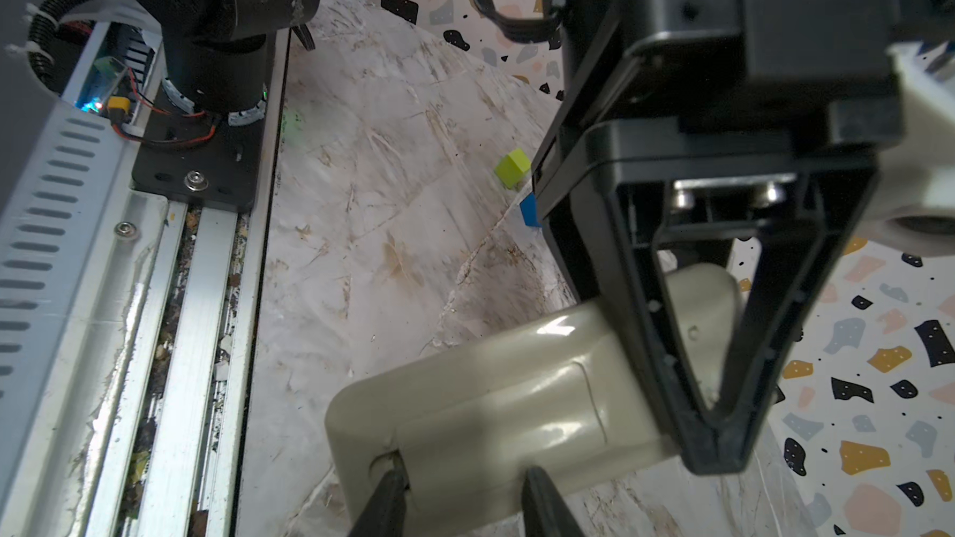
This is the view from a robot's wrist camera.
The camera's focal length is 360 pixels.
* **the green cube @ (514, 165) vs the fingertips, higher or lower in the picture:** higher
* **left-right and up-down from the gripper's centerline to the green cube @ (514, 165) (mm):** right by 65, up by 6
